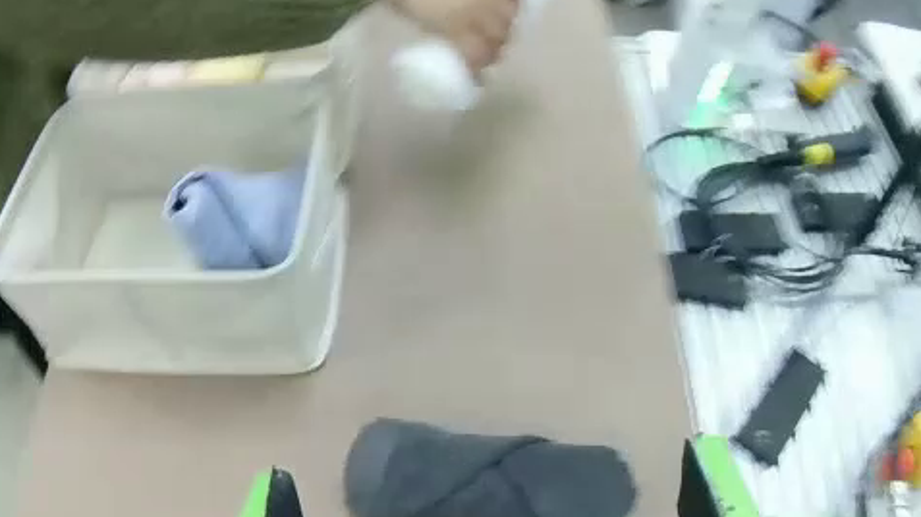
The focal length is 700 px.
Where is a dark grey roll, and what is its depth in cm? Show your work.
Pixel: (416, 477)
Opposite edges: (346, 473), (633, 493)
Span in the image = √((633 - 346)² + (493 - 473)²) = 288 px
Actual span ≈ 20.6 cm
Distance = focal length · actual span / span in the image = 700 · 20.6 / 288 = 50.1 cm
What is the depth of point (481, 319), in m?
0.632
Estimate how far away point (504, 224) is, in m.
0.696
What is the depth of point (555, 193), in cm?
71.9
